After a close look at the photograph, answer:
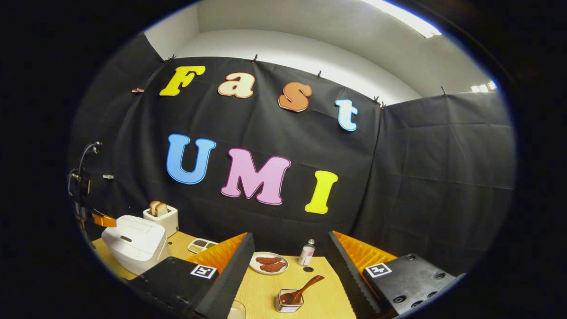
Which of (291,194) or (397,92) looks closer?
(291,194)

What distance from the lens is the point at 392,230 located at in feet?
2.044

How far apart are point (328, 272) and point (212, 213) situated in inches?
28.22

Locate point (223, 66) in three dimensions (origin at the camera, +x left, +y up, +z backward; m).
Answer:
(0.445, 0.767, -0.841)

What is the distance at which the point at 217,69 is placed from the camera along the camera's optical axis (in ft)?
2.721

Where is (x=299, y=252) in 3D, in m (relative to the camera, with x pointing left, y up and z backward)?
(-0.096, -0.674, -0.804)

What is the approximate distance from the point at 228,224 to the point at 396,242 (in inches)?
38.83

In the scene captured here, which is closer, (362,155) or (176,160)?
(176,160)

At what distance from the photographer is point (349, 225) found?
35.71 inches

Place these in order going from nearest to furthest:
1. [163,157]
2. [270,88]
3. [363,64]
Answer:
[163,157]
[270,88]
[363,64]

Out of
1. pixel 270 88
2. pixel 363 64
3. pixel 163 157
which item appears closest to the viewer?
pixel 163 157

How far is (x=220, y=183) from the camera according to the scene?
2.553ft

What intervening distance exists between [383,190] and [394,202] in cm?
13.7

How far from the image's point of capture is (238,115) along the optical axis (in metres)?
0.834

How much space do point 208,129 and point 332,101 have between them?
885mm

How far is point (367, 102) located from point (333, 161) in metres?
0.772

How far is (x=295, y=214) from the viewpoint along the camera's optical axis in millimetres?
837

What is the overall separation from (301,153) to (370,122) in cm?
73.8

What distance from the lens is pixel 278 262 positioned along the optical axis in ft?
1.887

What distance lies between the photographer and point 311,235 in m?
0.837

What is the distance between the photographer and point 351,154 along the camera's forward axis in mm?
990

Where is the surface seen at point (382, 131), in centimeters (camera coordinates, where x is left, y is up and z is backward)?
(-82.2, 28.1, -106.0)

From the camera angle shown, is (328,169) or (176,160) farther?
(328,169)
